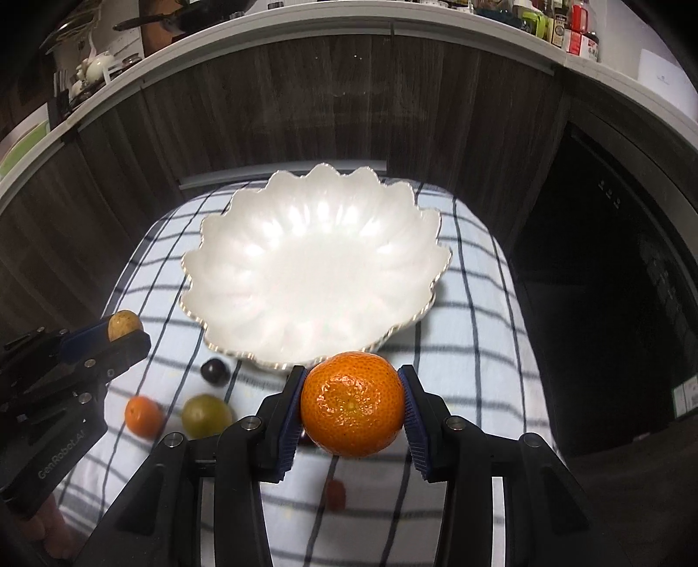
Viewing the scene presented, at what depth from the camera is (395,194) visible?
31.6 cm

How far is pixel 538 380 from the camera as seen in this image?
0.23 meters

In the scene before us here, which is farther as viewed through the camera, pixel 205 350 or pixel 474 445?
pixel 205 350

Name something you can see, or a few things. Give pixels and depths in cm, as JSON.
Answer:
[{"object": "green fruit", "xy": [206, 415], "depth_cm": 18.9}, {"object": "small red fruit", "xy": [336, 495], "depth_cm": 17.3}, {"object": "dark fruit", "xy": [216, 371], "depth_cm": 23.4}]

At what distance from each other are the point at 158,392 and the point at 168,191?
0.68m

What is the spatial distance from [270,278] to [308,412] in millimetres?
246

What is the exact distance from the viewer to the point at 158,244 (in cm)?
36.5

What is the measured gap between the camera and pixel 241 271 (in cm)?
31.6

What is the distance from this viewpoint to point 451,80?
0.38 metres

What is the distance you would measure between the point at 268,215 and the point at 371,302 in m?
0.19

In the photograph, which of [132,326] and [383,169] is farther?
[383,169]

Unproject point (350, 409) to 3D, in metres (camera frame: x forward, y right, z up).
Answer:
(0.088, -0.001, -0.038)

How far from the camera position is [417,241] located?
0.29 m

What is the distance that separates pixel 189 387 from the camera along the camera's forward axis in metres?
0.24

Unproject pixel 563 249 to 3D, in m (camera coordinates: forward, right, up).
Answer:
(0.465, 0.477, 0.114)

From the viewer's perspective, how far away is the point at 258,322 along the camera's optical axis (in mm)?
277

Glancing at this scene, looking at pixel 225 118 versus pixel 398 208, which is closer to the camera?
pixel 398 208

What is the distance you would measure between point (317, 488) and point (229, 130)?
692 mm
